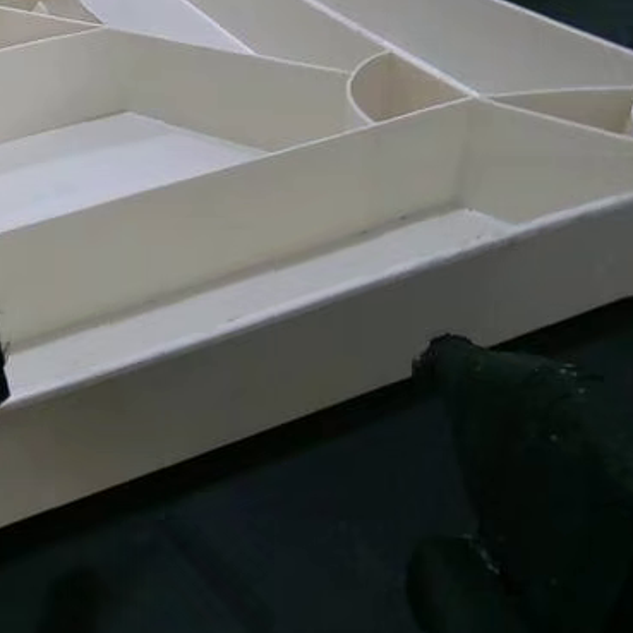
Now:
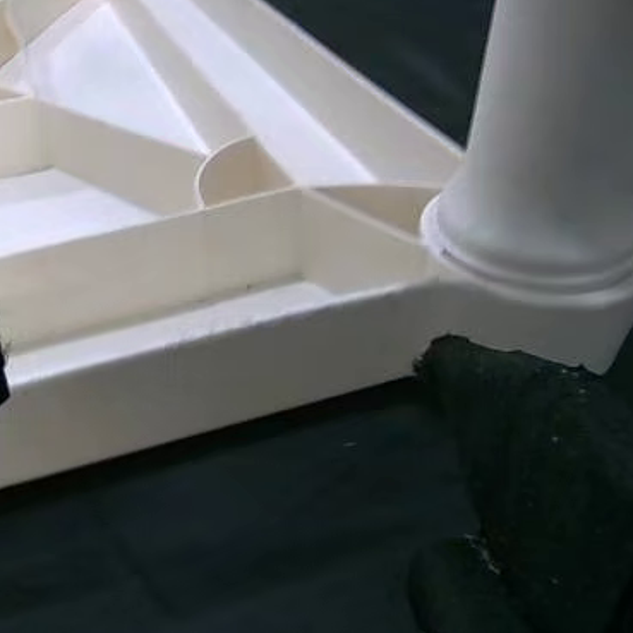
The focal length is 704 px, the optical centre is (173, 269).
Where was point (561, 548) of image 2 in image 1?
on the gripper
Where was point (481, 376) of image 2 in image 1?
on the gripper
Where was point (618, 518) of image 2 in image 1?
on the gripper
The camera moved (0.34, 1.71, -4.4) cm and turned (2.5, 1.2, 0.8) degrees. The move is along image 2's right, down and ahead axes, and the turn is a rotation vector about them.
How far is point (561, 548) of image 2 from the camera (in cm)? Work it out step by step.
Same point in image 1: it moves with the camera, so can't triangulate
Estimated depth ≈ 7.3 cm
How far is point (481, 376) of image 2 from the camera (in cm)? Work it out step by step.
Same point in image 1: it moves with the camera, so can't triangulate
Estimated depth ≈ 9.0 cm
